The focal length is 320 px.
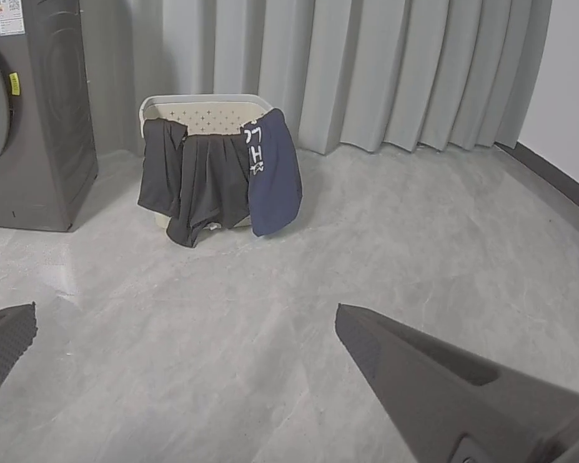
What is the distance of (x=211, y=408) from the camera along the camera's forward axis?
60.2 centimetres

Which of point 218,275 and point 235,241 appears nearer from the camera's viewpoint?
point 218,275

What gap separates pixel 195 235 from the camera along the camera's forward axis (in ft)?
2.925

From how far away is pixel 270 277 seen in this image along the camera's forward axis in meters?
0.891

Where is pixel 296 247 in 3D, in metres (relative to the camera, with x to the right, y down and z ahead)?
(0.022, 0.048, 0.998)

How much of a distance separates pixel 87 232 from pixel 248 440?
714 millimetres

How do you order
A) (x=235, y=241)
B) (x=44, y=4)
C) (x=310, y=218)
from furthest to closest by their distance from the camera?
(x=310, y=218) → (x=235, y=241) → (x=44, y=4)

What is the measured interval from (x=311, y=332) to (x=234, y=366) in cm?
19.5

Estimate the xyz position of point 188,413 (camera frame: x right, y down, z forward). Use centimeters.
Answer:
(-16.5, 35.3, 58.2)

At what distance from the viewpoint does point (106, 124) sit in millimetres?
1135

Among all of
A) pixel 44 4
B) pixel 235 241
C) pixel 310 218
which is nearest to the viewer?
pixel 44 4

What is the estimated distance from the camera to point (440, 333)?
84.1 centimetres

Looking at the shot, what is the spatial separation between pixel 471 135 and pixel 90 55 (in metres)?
1.879

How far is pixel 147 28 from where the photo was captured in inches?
36.97

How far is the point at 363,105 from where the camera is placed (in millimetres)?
1429

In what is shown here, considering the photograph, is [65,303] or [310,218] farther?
[310,218]

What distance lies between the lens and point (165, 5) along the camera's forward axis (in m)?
0.950

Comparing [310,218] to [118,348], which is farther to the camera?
[310,218]

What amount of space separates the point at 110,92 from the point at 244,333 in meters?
1.035

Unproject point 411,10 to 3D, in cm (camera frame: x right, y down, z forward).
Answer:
(58.8, -88.3, 121.8)

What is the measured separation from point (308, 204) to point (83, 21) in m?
1.051

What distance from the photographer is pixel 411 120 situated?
1.521 meters

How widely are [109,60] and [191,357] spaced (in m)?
1.086
